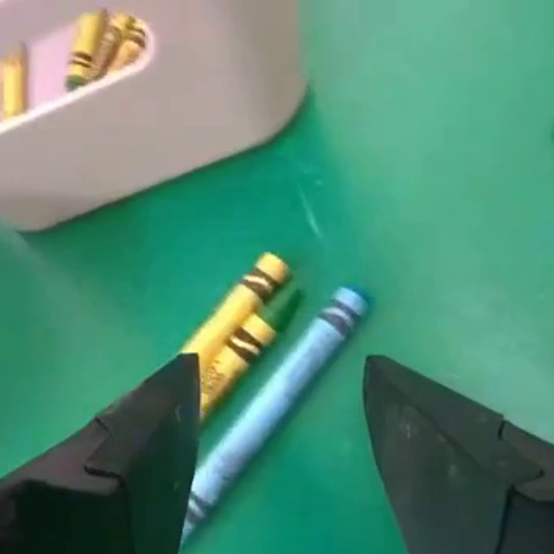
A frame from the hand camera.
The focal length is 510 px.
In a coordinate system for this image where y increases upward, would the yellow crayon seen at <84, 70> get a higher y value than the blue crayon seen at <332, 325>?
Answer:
Yes.
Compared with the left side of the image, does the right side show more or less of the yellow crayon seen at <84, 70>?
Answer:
Less.
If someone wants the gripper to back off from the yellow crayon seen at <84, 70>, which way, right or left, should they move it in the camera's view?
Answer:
Right.
